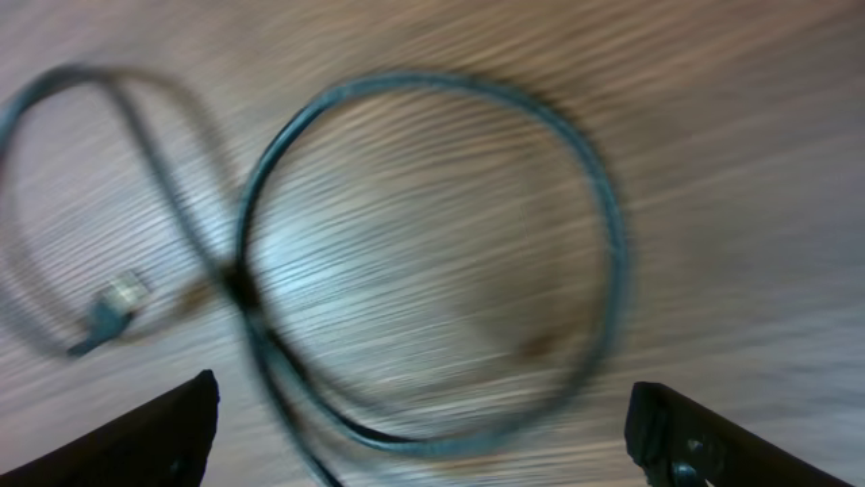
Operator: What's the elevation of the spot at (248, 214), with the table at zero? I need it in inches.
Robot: The spot at (248, 214) is 0.0 inches above the table.
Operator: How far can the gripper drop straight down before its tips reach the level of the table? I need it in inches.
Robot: To bring its tips level with the table, the hand must descend 2.1 inches.
